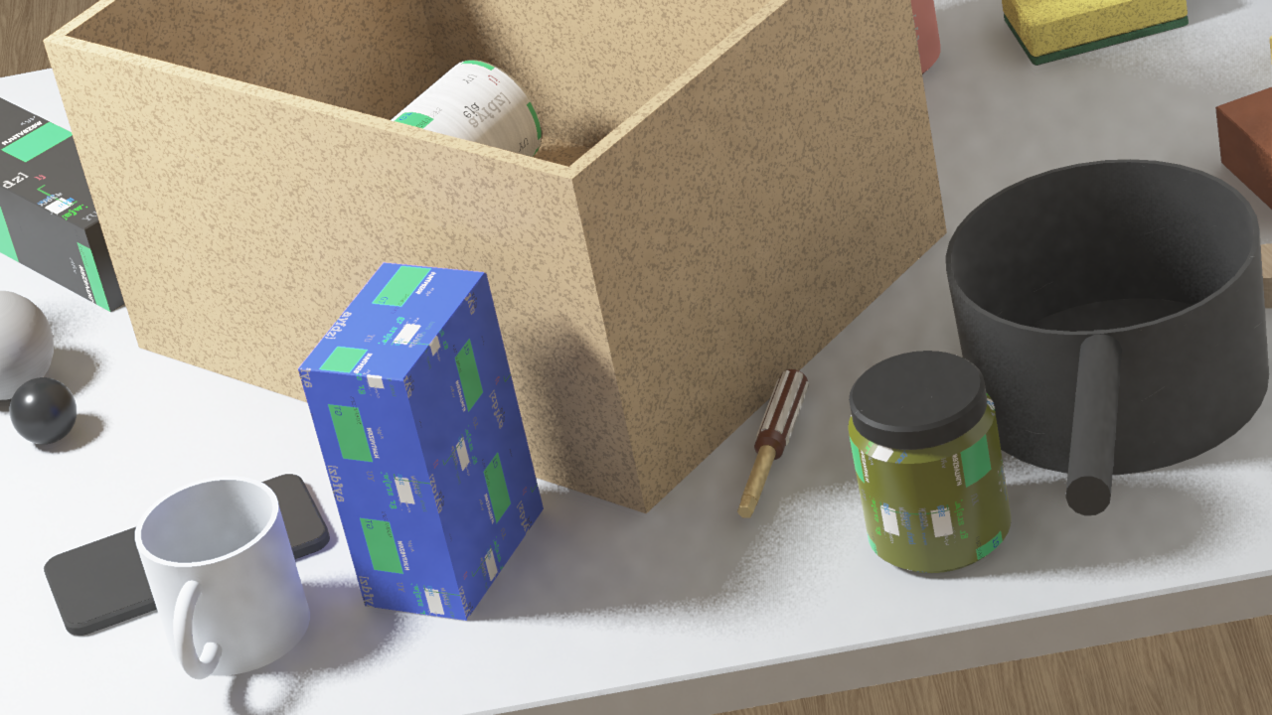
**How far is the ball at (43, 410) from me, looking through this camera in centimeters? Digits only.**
215

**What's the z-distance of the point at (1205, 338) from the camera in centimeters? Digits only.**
193

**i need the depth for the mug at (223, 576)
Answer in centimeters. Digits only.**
193

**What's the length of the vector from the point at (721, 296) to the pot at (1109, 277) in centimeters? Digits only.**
23

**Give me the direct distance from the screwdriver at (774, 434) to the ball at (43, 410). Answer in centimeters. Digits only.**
44

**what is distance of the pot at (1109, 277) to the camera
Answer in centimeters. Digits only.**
209

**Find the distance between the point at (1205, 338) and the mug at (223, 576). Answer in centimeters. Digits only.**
53

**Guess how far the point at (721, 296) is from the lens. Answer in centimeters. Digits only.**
202

